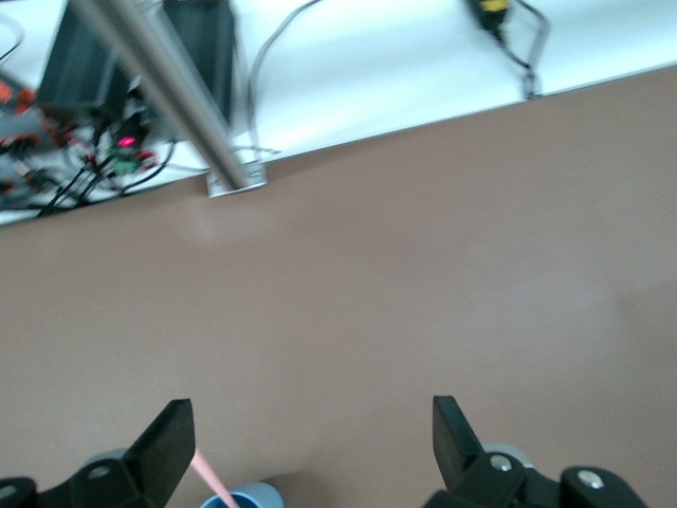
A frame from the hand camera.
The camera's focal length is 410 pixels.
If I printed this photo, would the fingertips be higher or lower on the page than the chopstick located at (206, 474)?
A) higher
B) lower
A) higher
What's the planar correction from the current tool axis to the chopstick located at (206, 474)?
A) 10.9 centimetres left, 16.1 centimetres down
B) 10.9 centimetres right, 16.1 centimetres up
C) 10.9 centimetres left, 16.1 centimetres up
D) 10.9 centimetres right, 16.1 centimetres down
A) 10.9 centimetres left, 16.1 centimetres down
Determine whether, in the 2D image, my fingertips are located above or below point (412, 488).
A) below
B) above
B) above
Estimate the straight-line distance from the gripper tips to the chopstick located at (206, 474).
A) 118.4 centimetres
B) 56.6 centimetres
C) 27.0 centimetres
C) 27.0 centimetres
